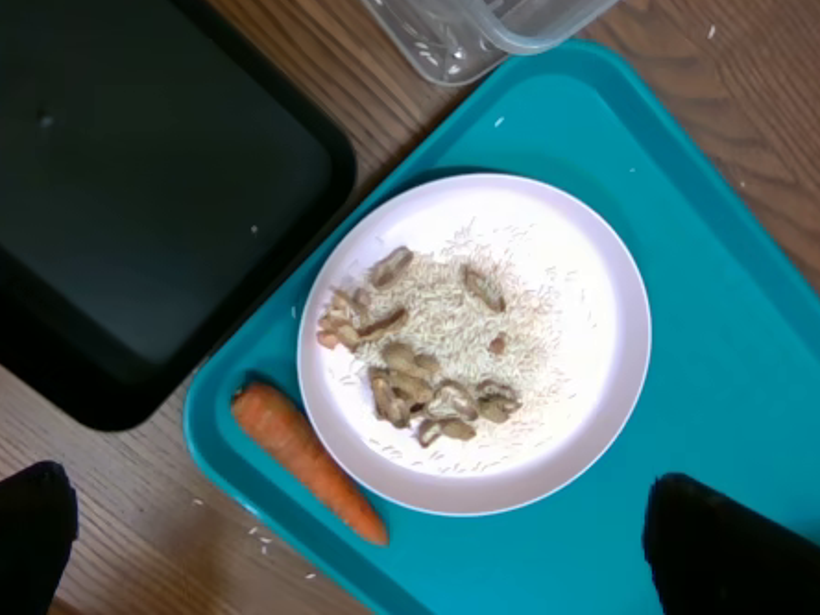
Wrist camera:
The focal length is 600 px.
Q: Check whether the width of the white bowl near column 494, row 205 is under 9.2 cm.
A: no
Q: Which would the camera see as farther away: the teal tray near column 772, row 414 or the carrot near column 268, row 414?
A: The teal tray, by depth.
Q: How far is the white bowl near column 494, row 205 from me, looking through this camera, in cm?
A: Looks like 31 cm.
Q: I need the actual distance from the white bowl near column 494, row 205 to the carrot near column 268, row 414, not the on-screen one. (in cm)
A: They're about 16 cm apart.
